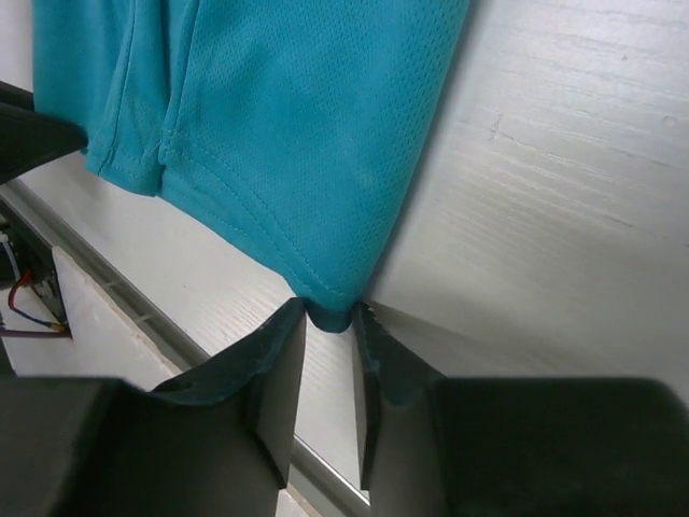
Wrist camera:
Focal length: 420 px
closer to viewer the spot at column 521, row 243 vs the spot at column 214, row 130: the spot at column 521, row 243
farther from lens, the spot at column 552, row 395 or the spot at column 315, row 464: the spot at column 315, row 464
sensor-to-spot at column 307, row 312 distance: 16.8 cm
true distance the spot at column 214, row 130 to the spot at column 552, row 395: 15.9 cm
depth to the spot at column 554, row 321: 10.8 cm
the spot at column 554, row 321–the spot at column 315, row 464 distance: 14.9 cm
